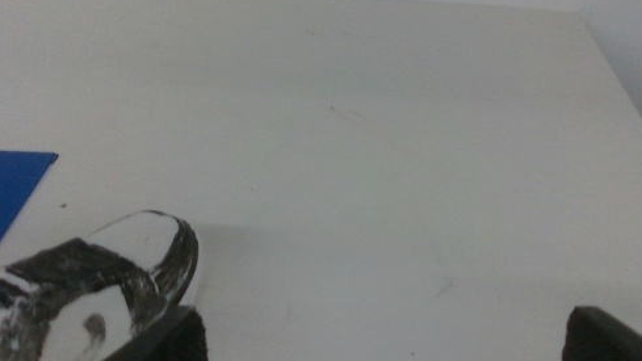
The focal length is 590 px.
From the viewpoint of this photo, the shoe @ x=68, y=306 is 0.222 m away.
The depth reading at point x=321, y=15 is 0.586 m.
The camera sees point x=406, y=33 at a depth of 0.557 m.
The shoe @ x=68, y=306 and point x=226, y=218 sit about 0.123 m from each other.
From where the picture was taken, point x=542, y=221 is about 0.340 m away.
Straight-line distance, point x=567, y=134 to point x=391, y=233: 0.175 m.
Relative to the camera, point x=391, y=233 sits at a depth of 0.329 m.
